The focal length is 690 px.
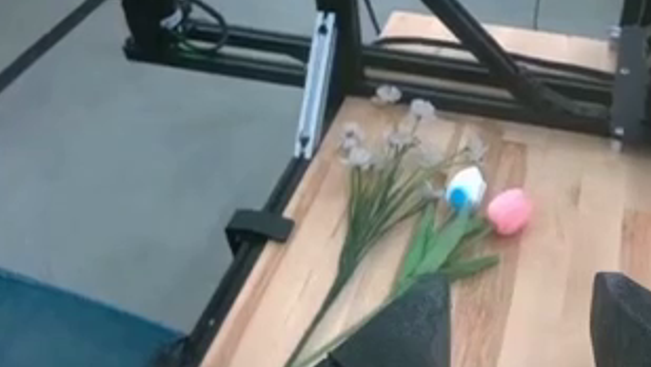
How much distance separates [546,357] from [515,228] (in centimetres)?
12.6

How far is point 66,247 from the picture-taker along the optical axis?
183.5 cm

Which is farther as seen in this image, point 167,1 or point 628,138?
point 167,1

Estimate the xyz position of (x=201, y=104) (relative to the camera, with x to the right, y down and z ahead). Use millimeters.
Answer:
(-363, -240, 2179)

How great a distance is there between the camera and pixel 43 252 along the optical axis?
6.015 feet

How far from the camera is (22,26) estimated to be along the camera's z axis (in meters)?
2.58

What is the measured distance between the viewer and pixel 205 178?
76.84 inches

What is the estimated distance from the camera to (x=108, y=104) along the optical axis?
87.69 inches

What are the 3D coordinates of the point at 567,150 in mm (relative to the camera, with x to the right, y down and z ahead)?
(255, -35, 691)

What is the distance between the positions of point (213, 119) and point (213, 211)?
1.237 ft

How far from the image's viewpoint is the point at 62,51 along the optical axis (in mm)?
2455

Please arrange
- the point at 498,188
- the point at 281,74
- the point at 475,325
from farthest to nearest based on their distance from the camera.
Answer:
the point at 281,74 > the point at 498,188 > the point at 475,325

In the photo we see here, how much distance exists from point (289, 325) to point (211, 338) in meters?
0.06

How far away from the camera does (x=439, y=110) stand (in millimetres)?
756

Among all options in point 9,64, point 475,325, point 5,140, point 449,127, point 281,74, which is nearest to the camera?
point 475,325

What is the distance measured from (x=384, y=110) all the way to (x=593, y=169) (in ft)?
0.78

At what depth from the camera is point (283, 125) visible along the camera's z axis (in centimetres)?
206.5

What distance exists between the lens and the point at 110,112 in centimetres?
220.1

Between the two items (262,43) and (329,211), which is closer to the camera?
(329,211)

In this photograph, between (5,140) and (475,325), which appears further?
(5,140)

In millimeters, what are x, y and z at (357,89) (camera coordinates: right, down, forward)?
(38, -106, 782)

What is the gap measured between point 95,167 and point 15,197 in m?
0.21

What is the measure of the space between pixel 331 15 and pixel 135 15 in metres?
0.25
